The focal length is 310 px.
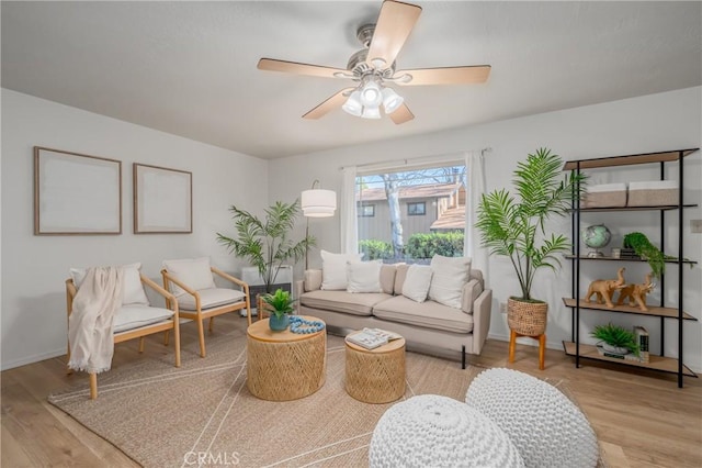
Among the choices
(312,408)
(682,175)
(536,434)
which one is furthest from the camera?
(682,175)

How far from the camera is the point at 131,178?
3.58 meters

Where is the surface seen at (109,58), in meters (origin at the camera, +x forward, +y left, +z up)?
(2.24, 1.74, 1.26)

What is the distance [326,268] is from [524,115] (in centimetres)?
282

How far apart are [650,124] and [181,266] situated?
4818 millimetres

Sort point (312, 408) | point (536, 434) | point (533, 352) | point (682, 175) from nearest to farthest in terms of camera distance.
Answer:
point (536, 434) → point (312, 408) → point (682, 175) → point (533, 352)

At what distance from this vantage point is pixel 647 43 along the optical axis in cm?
205

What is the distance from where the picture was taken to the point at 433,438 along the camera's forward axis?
44.3 inches

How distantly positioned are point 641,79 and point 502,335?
2.66 metres

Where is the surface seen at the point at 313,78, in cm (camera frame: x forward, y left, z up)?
(252, 31, 126)

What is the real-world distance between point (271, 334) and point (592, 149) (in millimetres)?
3446

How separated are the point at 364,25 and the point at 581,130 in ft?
8.40

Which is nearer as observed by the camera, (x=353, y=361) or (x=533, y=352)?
(x=353, y=361)

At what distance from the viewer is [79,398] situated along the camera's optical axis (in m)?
2.23

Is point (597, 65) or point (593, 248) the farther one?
point (593, 248)

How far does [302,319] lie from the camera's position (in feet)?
8.67

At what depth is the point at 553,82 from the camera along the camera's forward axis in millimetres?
2600

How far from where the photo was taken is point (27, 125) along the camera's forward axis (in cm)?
284

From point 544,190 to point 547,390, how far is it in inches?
79.7

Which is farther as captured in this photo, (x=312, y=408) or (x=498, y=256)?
(x=498, y=256)

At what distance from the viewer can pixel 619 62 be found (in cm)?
228

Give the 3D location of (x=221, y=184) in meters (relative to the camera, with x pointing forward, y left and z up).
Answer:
(4.62, 1.93, 0.74)

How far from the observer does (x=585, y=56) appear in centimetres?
221
